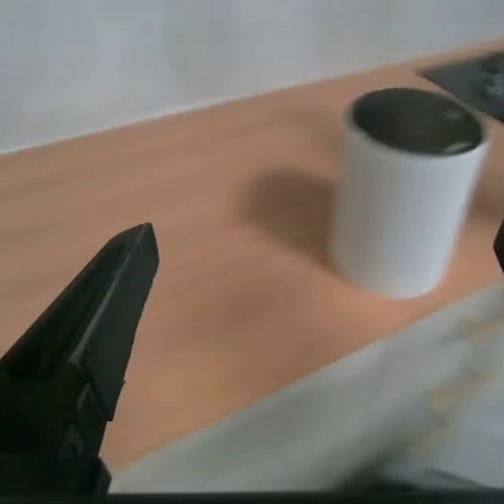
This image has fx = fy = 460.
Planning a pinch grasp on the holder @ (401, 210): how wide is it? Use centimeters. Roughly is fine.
14 cm
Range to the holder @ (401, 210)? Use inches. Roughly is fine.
19 in
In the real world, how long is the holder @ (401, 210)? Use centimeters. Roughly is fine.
25 cm
